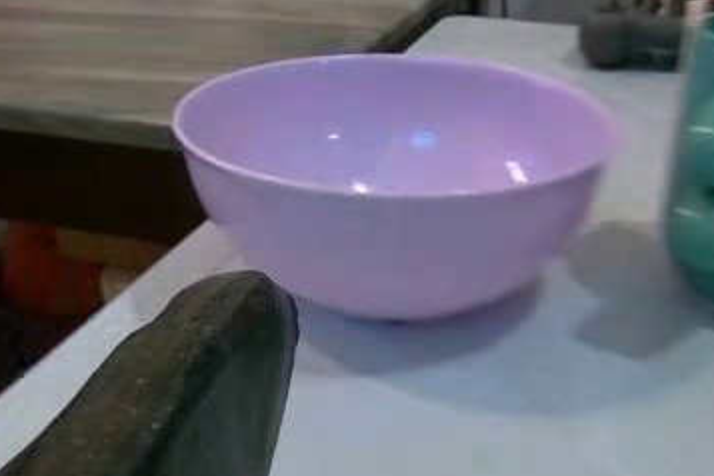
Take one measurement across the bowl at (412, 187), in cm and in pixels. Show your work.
True span ≈ 11.9 cm
Opposite edges: (195, 187), (597, 187)
Span in pixels = 597 − 195 = 402 px
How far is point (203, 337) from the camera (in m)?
0.076
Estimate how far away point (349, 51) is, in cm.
57.4
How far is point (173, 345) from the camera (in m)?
0.076
